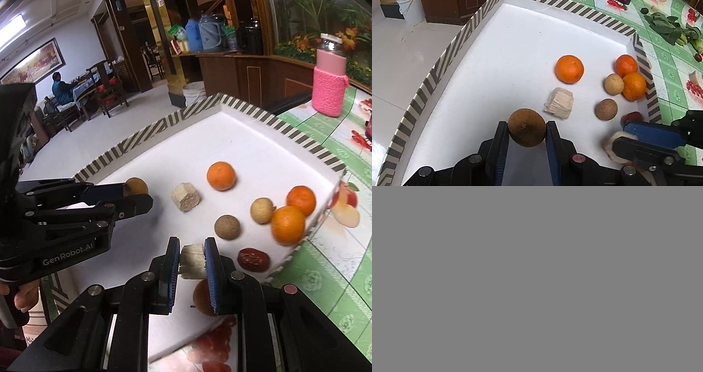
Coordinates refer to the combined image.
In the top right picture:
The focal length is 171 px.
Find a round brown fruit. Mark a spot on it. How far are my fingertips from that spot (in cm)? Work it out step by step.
Where the fingertips would meet: at (526, 126), depth ≈ 13.1 cm
Round brown fruit: at (526, 127), depth ≈ 10.5 cm
Ahead = object depth - fingertip depth = 10.5 - 13.1 = -2.6 cm
Right of the fingertips ≈ 0.0 cm
Down from the fingertips ≈ -0.6 cm
Total distance = sqrt(ahead^2 + right^2 + down^2) = sqrt((-2.6)^2 + 0.0^2 + (-0.6)^2) = 2.7 cm
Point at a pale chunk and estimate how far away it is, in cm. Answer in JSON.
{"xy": [559, 103], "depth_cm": 14.2}
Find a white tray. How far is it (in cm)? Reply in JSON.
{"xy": [523, 33], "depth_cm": 21.6}
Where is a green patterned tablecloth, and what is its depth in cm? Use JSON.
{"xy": [670, 72], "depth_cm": 23.4}
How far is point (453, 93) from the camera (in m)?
0.151
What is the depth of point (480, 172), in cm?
7.1
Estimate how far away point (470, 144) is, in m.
0.129
